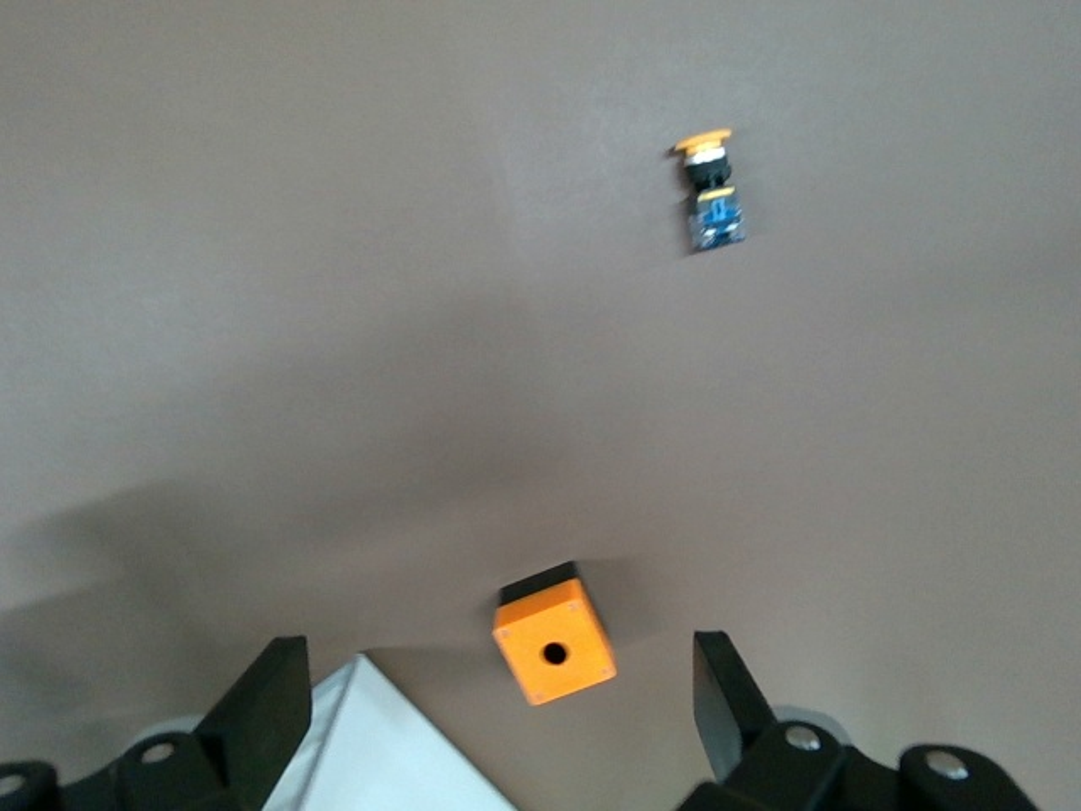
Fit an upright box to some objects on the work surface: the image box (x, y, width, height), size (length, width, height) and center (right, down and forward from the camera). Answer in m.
1. orange block: [493, 563, 124, 142]; [0.082, 0.080, 0.062]; [0.013, 0.184, 0.544] m

